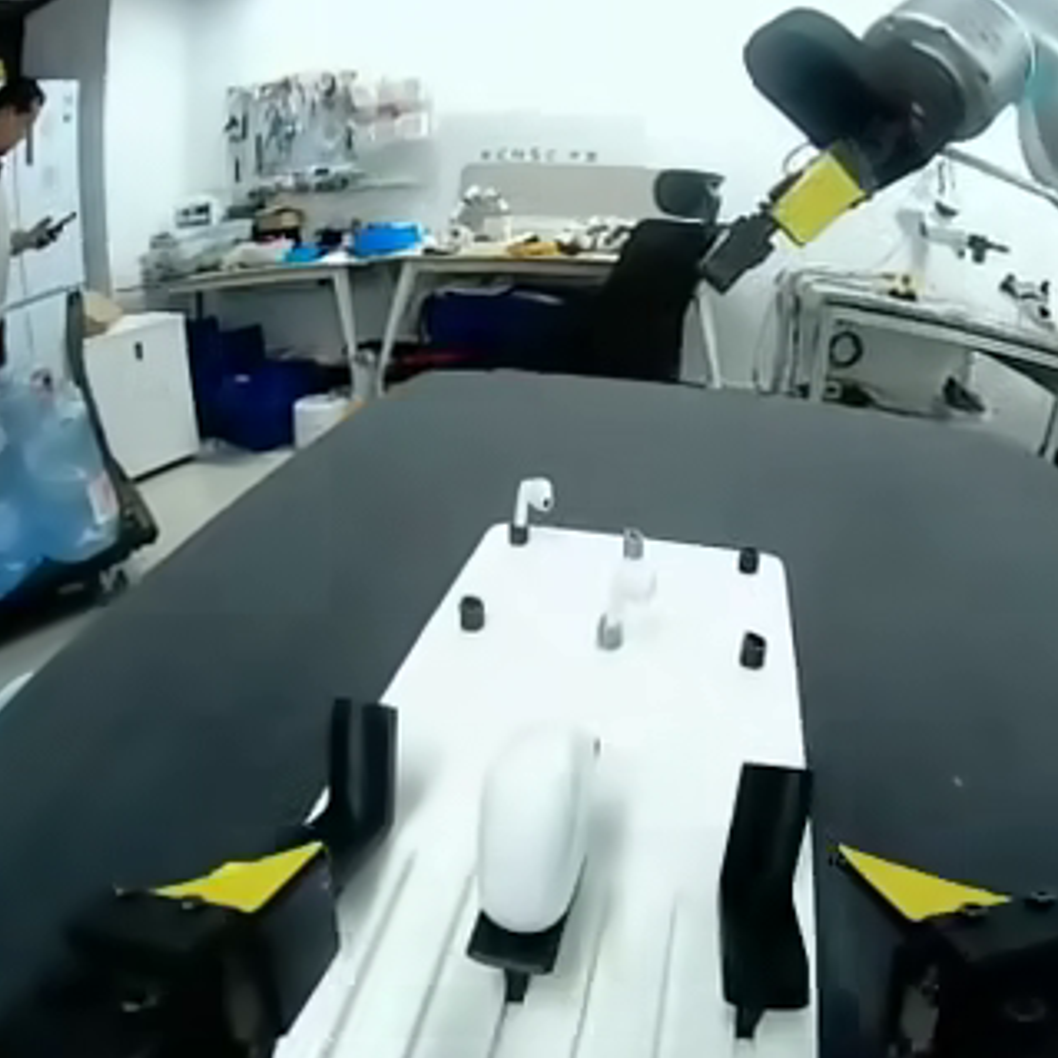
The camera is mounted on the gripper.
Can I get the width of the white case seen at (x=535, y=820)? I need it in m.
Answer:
Somewhere near 0.026 m.
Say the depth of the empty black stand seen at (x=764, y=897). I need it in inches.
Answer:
Close to 6.6 in.
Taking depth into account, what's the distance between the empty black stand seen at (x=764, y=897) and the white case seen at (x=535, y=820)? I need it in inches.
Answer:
It comes to 2.5 in.
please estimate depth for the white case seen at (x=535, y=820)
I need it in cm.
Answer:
Its depth is about 15.8 cm.
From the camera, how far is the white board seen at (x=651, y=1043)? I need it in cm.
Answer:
The depth is 15.2 cm.
